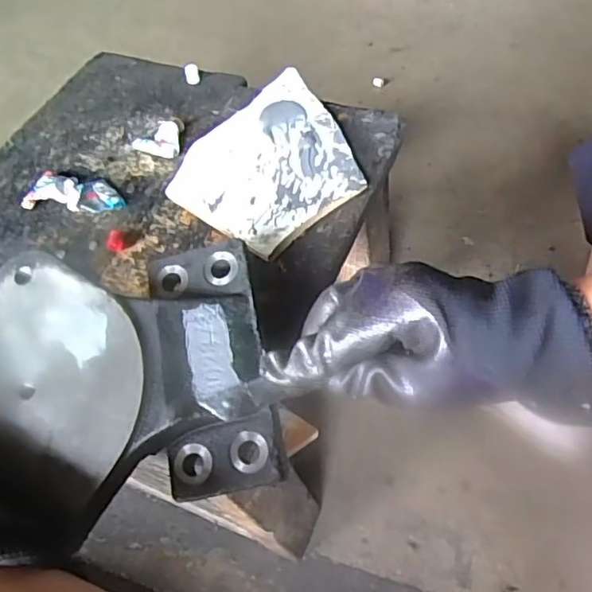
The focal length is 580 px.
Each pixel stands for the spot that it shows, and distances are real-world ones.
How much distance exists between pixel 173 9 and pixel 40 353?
1.09 metres

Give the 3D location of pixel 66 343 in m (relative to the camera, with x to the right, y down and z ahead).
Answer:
(-0.126, 0.026, 0.319)

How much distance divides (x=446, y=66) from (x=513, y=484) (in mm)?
717

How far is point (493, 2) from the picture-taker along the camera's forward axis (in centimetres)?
113.4

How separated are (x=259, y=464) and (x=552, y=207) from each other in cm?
68.0

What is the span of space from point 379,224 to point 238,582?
0.41 m

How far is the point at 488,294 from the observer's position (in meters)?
0.28

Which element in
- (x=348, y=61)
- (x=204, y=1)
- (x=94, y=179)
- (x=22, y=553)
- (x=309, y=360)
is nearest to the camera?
(x=22, y=553)

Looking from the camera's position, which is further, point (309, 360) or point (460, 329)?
point (309, 360)

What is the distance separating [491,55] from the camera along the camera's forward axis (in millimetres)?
1042

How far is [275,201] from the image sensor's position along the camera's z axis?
460 mm

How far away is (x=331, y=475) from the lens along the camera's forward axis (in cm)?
65.3

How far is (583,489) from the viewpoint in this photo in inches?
24.63

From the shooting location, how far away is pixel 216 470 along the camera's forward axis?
0.31 m

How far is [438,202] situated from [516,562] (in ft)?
1.55

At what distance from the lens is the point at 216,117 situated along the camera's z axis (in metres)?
0.54

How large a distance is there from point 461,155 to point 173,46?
24.54 inches

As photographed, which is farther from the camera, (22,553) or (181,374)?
(181,374)

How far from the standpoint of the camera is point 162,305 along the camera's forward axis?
12.63 inches

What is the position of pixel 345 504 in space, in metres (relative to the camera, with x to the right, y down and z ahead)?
(0.054, 0.229, 0.638)

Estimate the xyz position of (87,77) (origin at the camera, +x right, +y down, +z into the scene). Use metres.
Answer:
(-0.212, -0.222, 0.593)

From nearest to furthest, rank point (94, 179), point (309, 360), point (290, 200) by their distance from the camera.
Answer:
point (309, 360) < point (290, 200) < point (94, 179)

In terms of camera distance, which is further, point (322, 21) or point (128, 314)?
point (322, 21)
